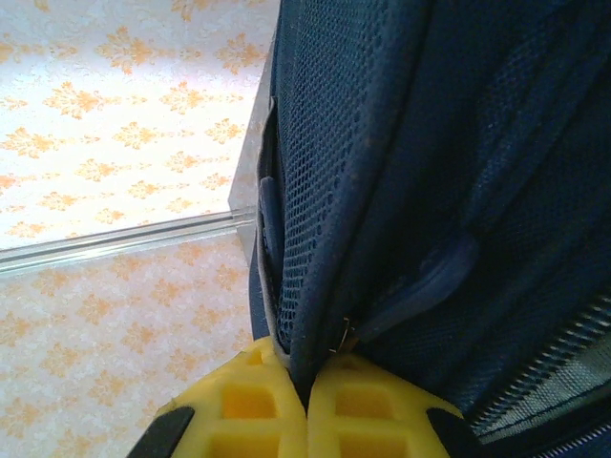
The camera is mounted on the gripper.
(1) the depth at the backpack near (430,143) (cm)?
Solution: Looks like 5.9 centimeters.
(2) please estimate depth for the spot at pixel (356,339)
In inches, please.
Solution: Looks like 3.1 inches.
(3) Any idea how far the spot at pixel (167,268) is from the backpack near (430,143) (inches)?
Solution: Roughly 30.1 inches.
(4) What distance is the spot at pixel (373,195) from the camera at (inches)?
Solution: The spot at pixel (373,195) sits about 2.4 inches away.
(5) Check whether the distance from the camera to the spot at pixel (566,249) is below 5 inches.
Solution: Yes.
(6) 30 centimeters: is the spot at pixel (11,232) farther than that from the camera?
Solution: Yes.
